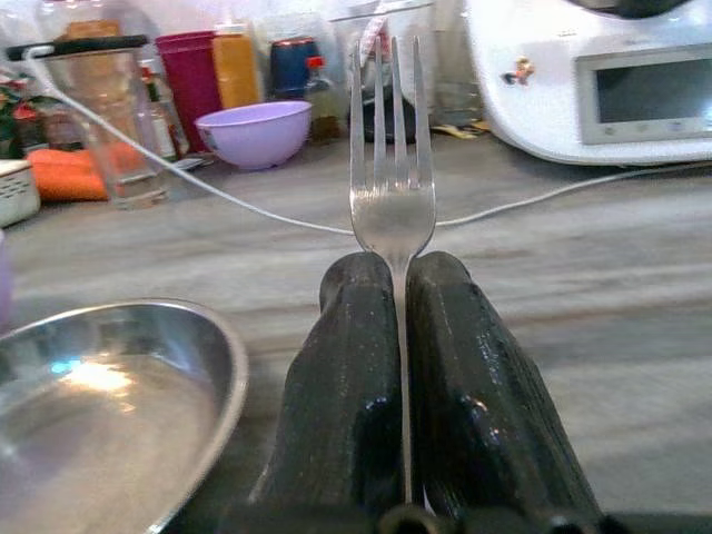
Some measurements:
Who's farther from the camera here, the fork @ (392,211) or the spot at (704,237)? Answer: spot at (704,237)
Say the depth of the spot at (579,292). Give it in cm. Round it. Digits only. Answer: 24
What's the camera depth reading for the spot at (178,158) in cm? Round it. Digits only. Answer: 61
what's the real distance the fork @ (392,211) to the spot at (710,312)
Give it in cm. Round it. Digits only. Answer: 19
Depth to the spot at (643,239), please. Give it in cm. Round it. Digits only. Answer: 28
The spot at (482,150) to the spot at (643,239), how far in cm? Round it. Digits only. Answer: 26
